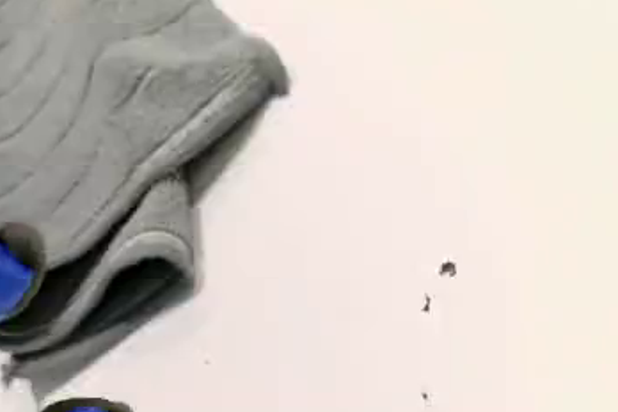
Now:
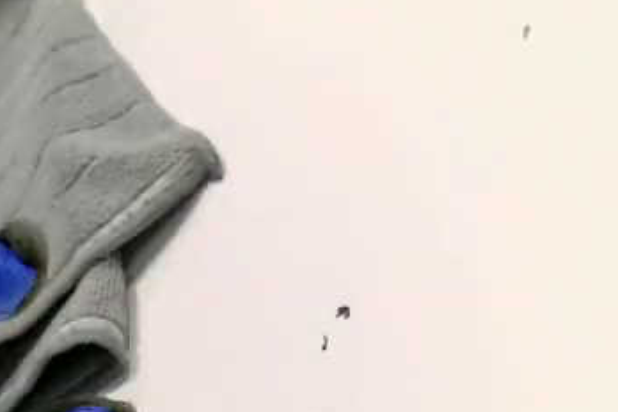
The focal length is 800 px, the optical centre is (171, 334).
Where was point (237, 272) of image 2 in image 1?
[327, 219]
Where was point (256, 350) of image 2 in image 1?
[350, 306]
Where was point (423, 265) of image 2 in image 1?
[548, 216]
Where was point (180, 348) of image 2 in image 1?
[263, 301]
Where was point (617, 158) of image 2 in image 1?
out of view
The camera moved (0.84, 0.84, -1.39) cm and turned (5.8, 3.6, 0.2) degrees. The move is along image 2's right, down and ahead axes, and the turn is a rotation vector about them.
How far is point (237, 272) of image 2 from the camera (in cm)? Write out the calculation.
Same point in image 1: (327, 219)
Lens distortion: small
Without the rotation = (327, 219) rotated by (-5.8, -3.6, -0.2) degrees = (274, 301)
Parallax in x = 274 − 237 = 37 px
Pixels from centre = 274 − 171 = 103 px
Depth = (focal length × move right − pixels from centre × move ahead) ÷ parallax = (800 × 0.84 − 103 × (-1.39)) ÷ 37 = (672 − (-143.17)) ÷ 37 = 815.17 ÷ 37 = 22.0 cm
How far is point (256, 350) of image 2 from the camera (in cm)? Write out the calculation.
Same point in image 1: (350, 306)
Lens distortion: small
Without the rotation = (350, 306) rotated by (-5.8, -3.6, -0.2) degrees = (298, 386)
Parallax in x = 298 − 256 = 42 px
Pixels from centre = 298 − 171 = 127 px
Depth = (focal length × move right − pixels from centre × move ahead) ÷ parallax = (800 × 0.84 − 127 × (-1.39)) ÷ 42 = (672 − (-176.53)) ÷ 42 = 848.53 ÷ 42 = 20.2 cm
